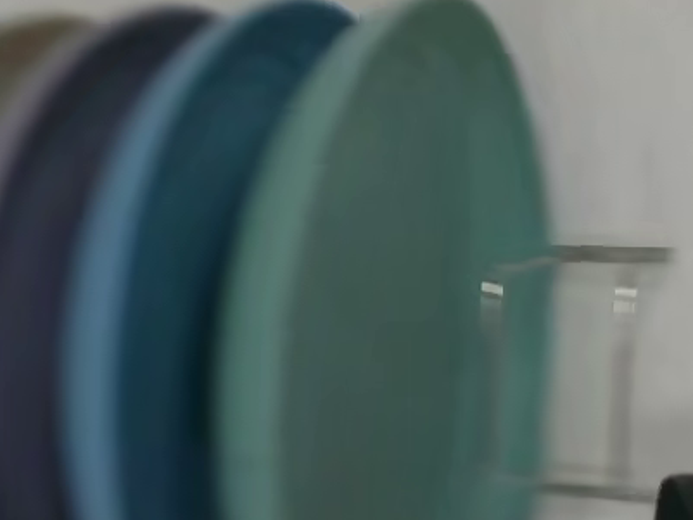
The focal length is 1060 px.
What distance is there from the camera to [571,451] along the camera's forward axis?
0.988 ft

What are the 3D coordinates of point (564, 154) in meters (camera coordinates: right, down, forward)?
(0.064, -0.031, 0.310)

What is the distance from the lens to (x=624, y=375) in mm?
295

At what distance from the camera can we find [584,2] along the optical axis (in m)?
0.31

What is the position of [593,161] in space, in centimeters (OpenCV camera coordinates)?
(7.1, -2.8, 30.6)

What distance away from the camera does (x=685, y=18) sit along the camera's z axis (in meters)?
0.30

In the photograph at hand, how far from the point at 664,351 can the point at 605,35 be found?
92mm

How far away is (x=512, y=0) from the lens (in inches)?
12.75

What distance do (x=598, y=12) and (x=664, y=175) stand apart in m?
0.05

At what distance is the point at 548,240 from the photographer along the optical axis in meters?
0.30

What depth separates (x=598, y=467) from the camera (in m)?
0.30

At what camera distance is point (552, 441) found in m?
0.30

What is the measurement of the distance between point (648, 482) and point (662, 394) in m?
0.03
